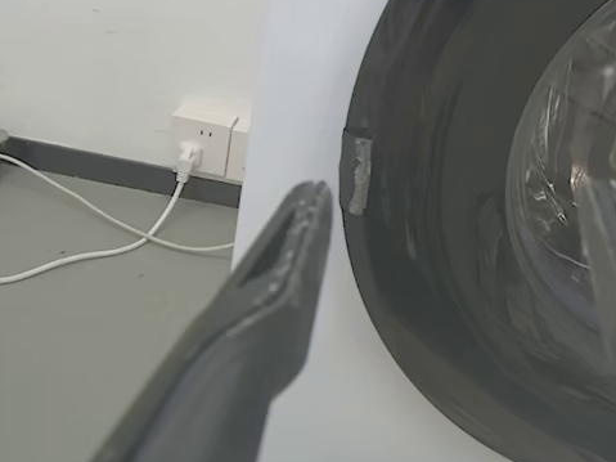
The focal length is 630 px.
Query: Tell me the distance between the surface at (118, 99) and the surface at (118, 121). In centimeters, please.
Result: 4.1 centimetres.
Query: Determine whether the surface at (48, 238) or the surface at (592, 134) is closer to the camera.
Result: The surface at (592, 134).
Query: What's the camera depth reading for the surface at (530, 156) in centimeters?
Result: 37.1 centimetres.
